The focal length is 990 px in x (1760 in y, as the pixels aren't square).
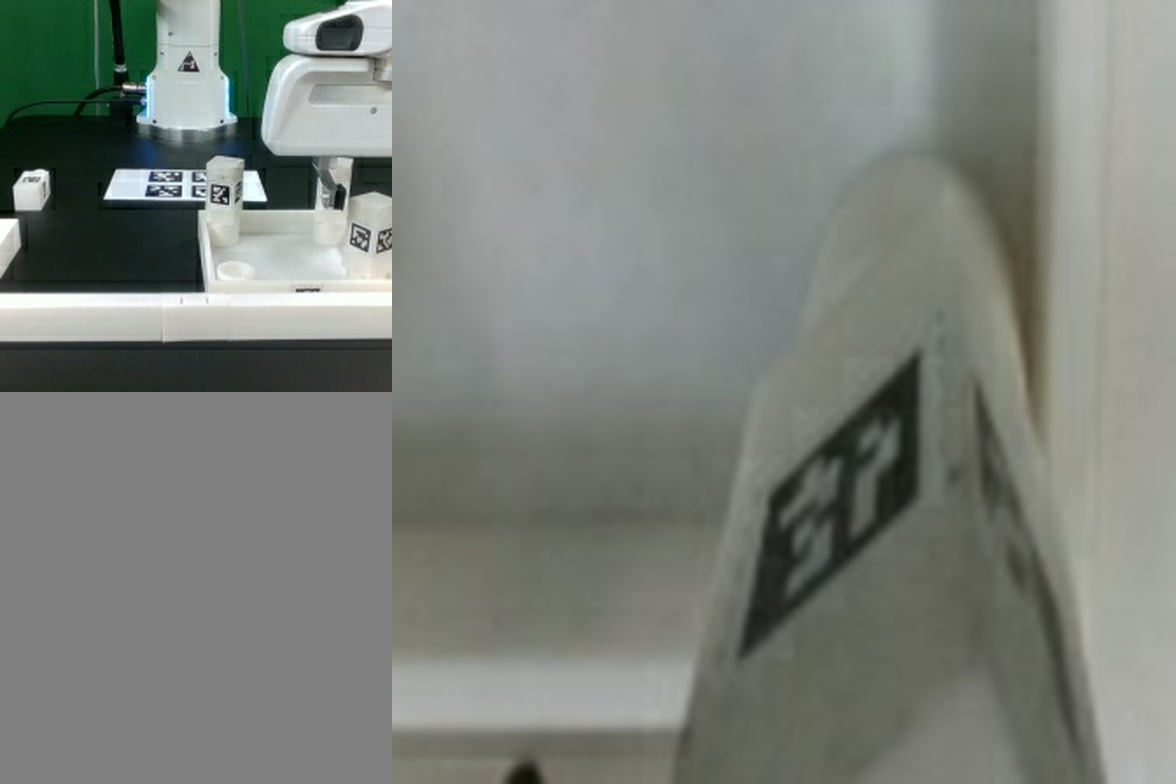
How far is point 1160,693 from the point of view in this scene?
0.464ft

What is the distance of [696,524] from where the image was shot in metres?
0.17

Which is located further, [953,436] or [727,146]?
[727,146]

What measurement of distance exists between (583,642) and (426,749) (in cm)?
3.5

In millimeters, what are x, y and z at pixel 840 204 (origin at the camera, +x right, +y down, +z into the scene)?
(9, -17, 157)

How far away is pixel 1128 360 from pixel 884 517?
5.5 centimetres

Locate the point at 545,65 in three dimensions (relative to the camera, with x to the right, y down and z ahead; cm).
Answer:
(-3.7, -2.9, 15.9)

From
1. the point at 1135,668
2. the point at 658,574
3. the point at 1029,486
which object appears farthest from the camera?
the point at 658,574

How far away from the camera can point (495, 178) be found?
0.539ft

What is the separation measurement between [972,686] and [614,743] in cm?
10.7

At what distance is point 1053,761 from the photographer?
3.16 inches

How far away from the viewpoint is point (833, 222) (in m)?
0.16

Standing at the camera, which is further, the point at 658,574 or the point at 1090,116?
the point at 658,574

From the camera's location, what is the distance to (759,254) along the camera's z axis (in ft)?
0.53

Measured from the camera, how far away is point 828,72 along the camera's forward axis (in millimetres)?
154

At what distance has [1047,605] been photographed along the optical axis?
10.1 cm

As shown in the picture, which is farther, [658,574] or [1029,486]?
[658,574]

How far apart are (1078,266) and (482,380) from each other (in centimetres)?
9.9

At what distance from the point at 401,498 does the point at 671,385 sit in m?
0.05

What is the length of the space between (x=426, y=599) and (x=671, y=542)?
3.7 centimetres

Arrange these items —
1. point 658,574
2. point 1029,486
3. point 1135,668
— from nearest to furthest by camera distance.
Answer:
point 1029,486 → point 1135,668 → point 658,574

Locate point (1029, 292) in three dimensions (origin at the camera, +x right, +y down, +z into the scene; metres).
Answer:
(0.039, -0.009, 0.154)

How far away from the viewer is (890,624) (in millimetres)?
81
